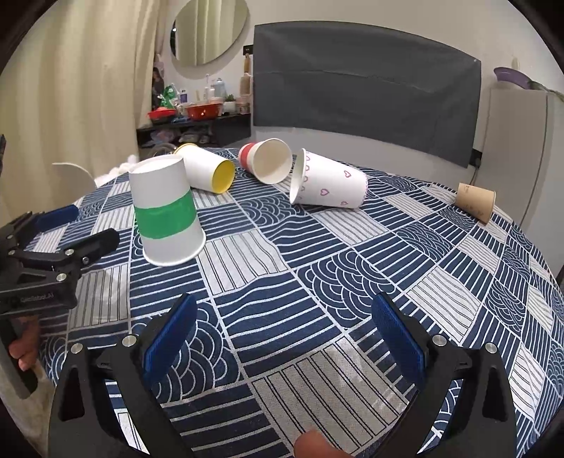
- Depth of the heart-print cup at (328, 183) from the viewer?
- about 24.9 cm
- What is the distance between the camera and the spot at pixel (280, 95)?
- about 93.7 cm
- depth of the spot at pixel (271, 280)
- about 18.1 cm
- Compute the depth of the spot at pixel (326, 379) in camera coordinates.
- about 11.1 cm
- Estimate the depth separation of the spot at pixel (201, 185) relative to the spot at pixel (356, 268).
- about 10.5 cm
